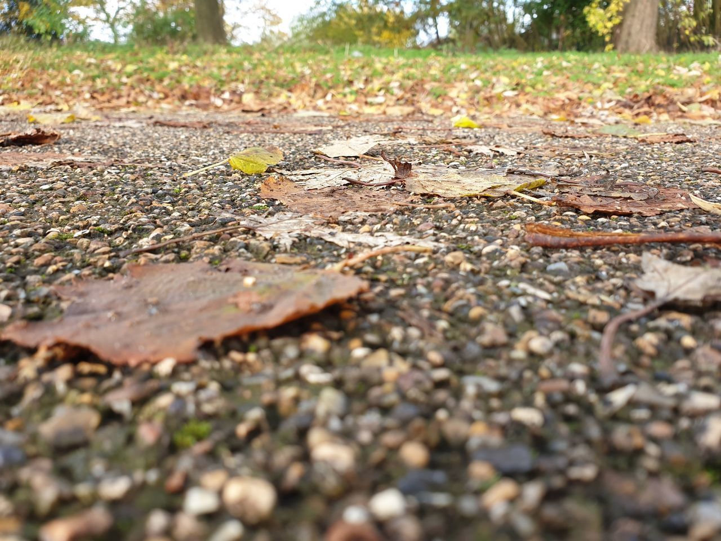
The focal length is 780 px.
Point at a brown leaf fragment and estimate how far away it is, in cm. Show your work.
Pixel: (331, 199)
Edges: (260, 193), (407, 202)
Size in pixels = sqrt((407 - 260)^2 + (202 - 193)^2) = 147 px
Actual size: about 8.3 cm
Distance = focal length * actual size / size in pixels = 780 * 8.3 / 147 = 44.0 cm
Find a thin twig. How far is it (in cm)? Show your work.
Pixel: (185, 239)
Edges: (120, 254), (276, 222)
Size in pixels = sqrt((276 - 120)^2 + (254 - 222)^2) = 159 px
Actual size: about 7.4 cm
Distance = focal length * actual size / size in pixels = 780 * 7.4 / 159 = 36.3 cm
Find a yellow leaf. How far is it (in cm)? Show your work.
Pixel: (255, 159)
Edges: (230, 164), (282, 154)
Size in pixels = sqrt((282 - 230)^2 + (164 - 154)^2) = 53 px
Actual size: about 3.5 cm
Distance = focal length * actual size / size in pixels = 780 * 3.5 / 53 = 51.5 cm
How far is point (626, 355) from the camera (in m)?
0.278
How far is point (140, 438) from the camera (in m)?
0.250
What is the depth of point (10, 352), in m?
0.283
